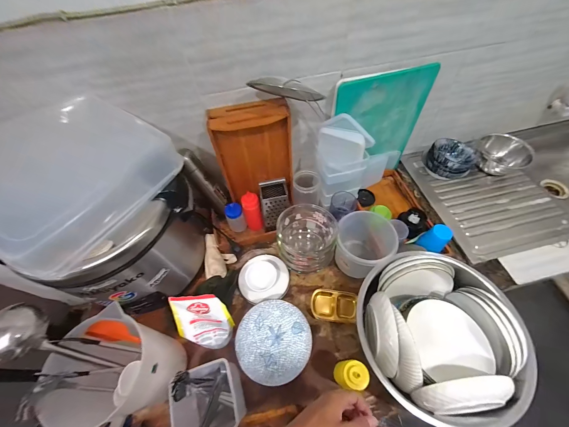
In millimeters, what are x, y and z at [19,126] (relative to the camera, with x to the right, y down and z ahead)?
(-671, -219, 614)

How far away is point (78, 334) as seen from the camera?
510 millimetres

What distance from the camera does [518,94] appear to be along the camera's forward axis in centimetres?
92.5

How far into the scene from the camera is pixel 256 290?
0.755 m

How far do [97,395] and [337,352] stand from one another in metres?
0.565

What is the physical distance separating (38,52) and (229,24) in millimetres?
409

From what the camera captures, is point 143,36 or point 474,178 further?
point 474,178

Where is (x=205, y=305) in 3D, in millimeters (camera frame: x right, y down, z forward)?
(-198, 230, 609)

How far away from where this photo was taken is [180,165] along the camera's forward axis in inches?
23.04

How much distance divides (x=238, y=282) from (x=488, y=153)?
106.5 centimetres

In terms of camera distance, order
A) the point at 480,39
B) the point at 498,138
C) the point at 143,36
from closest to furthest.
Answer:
the point at 143,36 → the point at 480,39 → the point at 498,138

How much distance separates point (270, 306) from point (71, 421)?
1.473ft

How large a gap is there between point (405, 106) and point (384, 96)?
0.366 feet

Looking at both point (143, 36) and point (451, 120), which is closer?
point (143, 36)

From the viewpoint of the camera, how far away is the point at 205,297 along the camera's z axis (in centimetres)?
59.2

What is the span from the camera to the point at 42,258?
0.426 m

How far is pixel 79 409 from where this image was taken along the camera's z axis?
18.17 inches

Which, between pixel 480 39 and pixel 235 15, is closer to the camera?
pixel 235 15

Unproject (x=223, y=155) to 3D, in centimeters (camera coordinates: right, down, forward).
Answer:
(-17.9, -16.9, 70.8)

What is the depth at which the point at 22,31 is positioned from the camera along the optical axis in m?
0.465

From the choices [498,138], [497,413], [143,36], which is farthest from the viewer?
[498,138]

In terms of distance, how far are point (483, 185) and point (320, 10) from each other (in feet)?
2.915

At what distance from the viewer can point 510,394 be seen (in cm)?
48.3
